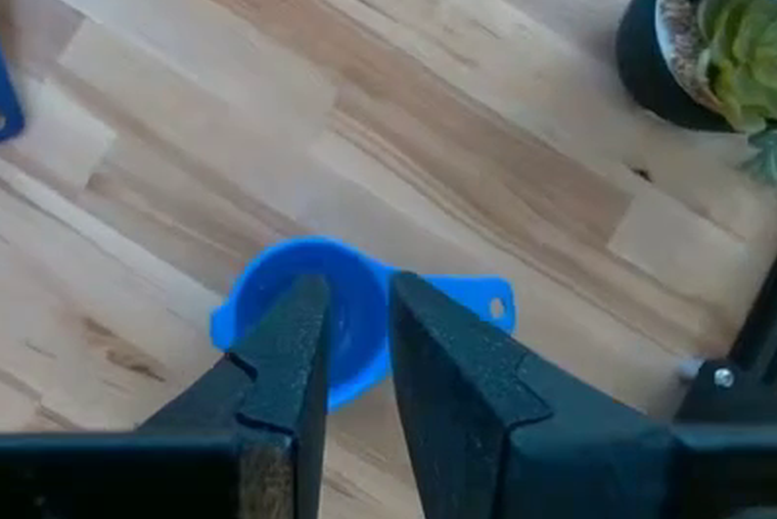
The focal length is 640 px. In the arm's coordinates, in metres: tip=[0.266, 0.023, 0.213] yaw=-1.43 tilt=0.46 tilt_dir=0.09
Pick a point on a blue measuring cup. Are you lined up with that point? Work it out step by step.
Blue measuring cup: at (355, 314)
Spot straight below the gripper: (313, 266)
Error right in the image ≈ 0.019 m
Error up in the image ≈ -0.021 m
Image right, in the arm's axes = (cos(yaw), sin(yaw)) = (cos(-1.43), sin(-1.43)) = (0.140, -0.990)
Image up, in the arm's axes = (-sin(yaw), cos(yaw)) = (0.990, 0.140)
Move = error right × image right + error up × image up = 0.019 × (0.140, -0.990) + (-0.021) × (0.990, 0.140) = (-0.018, -0.022) m
Target = tip + move = (0.266, 0.023) + (-0.018, -0.022) = (0.248, 0.001) m
Length of the move = √((-0.018)² + (-0.022)²) = 0.028 m
Lined up (within 0.02 m)? 0.028 ≥ 0.02, so no
